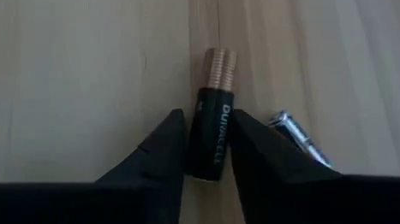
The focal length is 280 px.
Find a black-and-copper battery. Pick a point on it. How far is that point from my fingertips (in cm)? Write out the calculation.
Where the fingertips would meet: pixel (201, 123), depth ≈ 10.9 cm
Black-and-copper battery: pixel (208, 117), depth ≈ 9.9 cm
Forward = object depth − fingertip depth = 9.9 − 10.9 = -1.0 cm
Right of the fingertips ≈ 0.2 cm
Down from the fingertips ≈ -0.4 cm
Distance = √(forward² + right² + down²) = √((-1.0)² + 0.2² + (-0.4)²) = 1.1 cm
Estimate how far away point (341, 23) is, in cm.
12.4
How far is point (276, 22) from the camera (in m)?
0.121
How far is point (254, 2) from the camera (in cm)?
12.2
